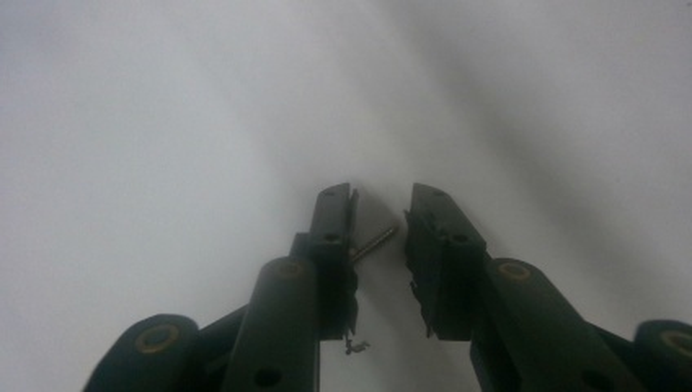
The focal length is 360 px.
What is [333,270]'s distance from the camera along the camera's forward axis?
75 millimetres

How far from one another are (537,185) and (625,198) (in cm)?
2.7

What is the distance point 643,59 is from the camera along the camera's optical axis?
113mm

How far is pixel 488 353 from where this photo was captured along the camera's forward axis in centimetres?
6.3

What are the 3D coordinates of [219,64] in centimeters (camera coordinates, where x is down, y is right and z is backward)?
(-4.4, -4.2, -11.8)

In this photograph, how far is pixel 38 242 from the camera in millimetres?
117

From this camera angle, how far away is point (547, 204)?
11.1cm

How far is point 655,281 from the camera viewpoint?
0.356 ft

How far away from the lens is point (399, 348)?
11.1 centimetres

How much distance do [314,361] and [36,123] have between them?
0.429 ft

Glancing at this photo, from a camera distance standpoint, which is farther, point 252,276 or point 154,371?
point 252,276

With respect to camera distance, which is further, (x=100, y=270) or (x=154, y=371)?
(x=100, y=270)

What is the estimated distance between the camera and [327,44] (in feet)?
0.385

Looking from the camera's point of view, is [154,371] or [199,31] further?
[199,31]

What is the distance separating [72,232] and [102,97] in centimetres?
4.6

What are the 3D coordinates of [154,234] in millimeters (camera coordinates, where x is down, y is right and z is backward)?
(13, -63, -116)

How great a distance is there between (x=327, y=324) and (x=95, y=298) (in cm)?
8.7

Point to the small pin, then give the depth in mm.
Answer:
(374,242), 113 mm
